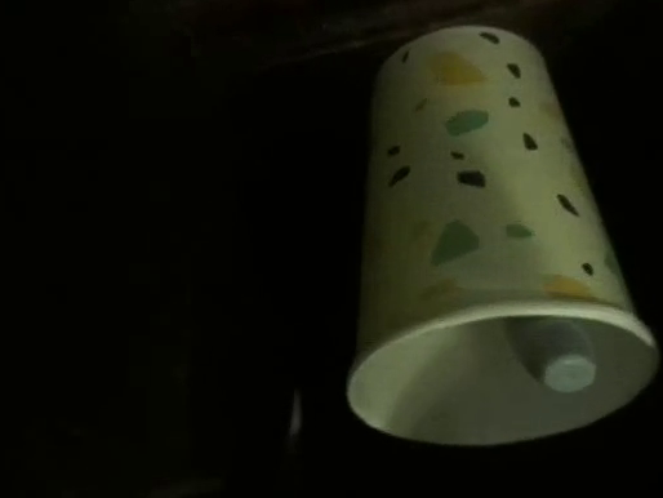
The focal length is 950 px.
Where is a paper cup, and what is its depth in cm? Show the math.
Pixel: (483, 360)
Opposite edges: (497, 443), (531, 44)
Apparent span = √((531 − 497)² + (443 − 44)²) = 400 px
Physical span ≈ 12.7 cm
Distance from the camera = focal length × physical span ÷ apparent span = 950 × 12.7 ÷ 400 = 30.2 cm
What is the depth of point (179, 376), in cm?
25.6
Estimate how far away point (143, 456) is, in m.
0.235
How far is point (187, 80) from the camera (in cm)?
30.2
